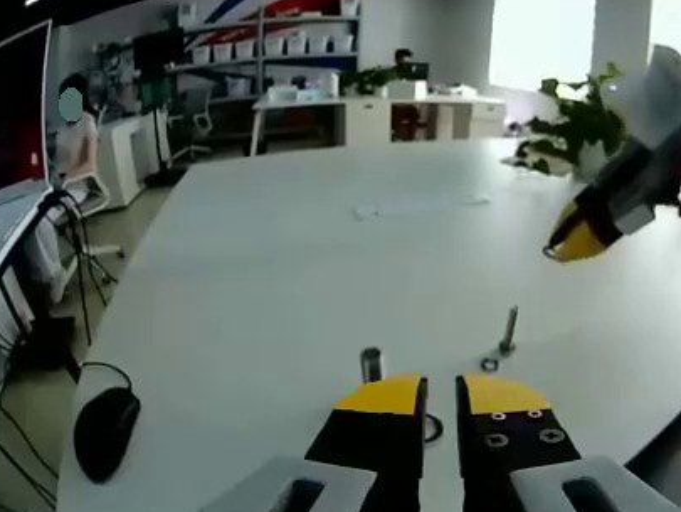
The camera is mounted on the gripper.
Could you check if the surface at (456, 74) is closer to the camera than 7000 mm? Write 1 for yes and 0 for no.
1
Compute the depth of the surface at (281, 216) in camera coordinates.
719 mm
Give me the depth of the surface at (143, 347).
395 mm
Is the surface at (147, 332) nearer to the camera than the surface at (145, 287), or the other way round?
the surface at (147, 332)
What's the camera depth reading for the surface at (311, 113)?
4568 mm
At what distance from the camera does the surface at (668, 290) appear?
375 mm
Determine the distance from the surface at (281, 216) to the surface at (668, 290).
719 mm
